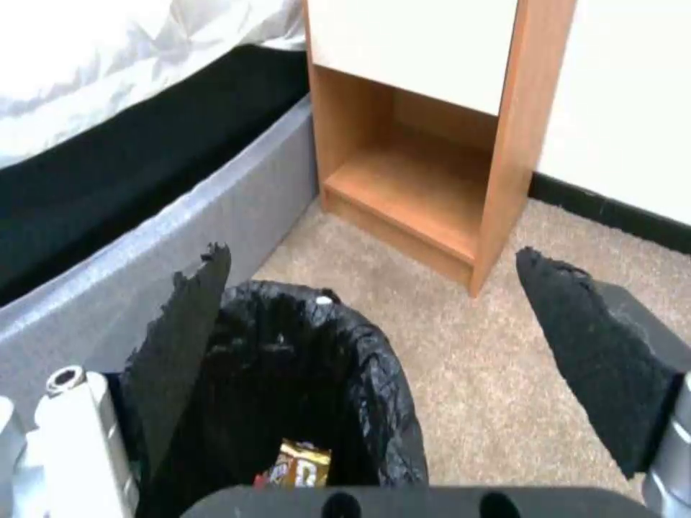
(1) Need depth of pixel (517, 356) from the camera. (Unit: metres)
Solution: 0.603 metres
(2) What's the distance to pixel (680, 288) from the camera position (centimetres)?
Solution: 66.6 centimetres
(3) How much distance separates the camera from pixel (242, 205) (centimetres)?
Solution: 67.5 centimetres
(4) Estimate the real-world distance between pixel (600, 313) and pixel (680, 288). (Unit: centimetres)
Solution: 81.8 centimetres
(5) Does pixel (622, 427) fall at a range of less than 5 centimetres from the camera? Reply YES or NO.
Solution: NO
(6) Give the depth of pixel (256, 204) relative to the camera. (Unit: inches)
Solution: 27.8 inches
